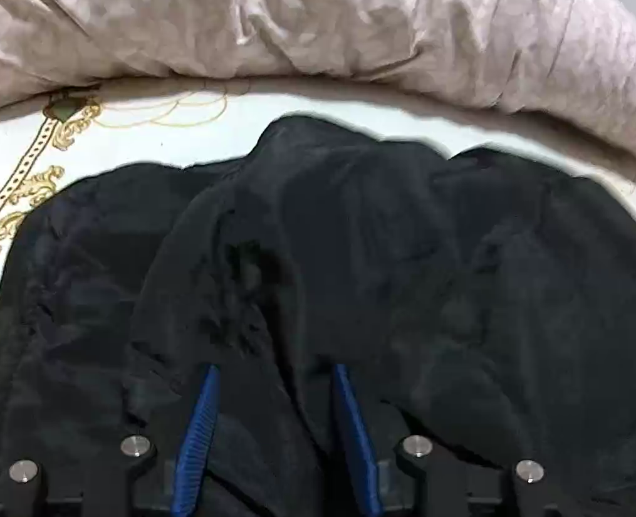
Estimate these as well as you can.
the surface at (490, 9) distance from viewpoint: 12.3 inches
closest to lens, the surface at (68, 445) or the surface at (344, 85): The surface at (68, 445)
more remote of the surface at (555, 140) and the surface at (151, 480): The surface at (555, 140)
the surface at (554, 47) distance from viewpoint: 13.0 inches
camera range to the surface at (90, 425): 3.4 inches
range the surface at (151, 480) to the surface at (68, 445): 1.7 inches
